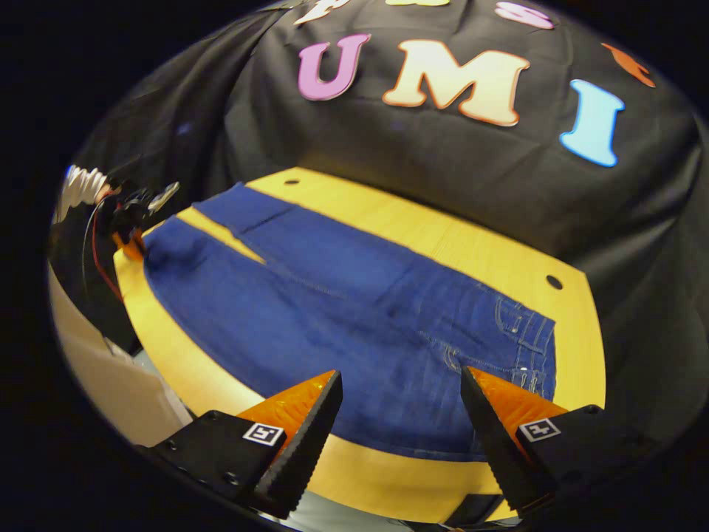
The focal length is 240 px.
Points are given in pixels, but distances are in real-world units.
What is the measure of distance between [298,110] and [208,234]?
0.59 m

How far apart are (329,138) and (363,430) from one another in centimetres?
86.2

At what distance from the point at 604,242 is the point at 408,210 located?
660 mm

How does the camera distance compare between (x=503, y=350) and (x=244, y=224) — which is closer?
(x=503, y=350)

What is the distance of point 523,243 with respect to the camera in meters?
0.59

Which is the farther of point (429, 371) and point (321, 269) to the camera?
point (321, 269)

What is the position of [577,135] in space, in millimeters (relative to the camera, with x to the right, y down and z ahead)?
(545, -409, 311)

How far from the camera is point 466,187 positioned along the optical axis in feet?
1.94

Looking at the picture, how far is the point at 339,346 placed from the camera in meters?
0.30

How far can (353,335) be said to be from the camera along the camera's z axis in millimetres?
318

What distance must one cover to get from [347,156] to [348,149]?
2.7cm

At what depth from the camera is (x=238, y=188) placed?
0.75m

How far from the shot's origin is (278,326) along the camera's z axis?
319 millimetres

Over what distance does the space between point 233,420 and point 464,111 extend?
2.430 ft

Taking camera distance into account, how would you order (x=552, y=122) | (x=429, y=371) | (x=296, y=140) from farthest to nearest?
(x=296, y=140) > (x=552, y=122) > (x=429, y=371)

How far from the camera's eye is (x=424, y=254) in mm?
516

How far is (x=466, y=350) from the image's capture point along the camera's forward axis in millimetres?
302

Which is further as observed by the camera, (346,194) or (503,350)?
(346,194)

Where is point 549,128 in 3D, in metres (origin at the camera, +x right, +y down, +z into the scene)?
(0.471, -0.422, 0.355)

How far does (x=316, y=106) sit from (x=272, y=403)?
888 mm

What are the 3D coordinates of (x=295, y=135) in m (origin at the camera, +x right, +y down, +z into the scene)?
(-0.248, -0.548, 0.752)

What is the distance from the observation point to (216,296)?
35.2 cm

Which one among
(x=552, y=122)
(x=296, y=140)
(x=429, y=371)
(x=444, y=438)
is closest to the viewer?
(x=444, y=438)
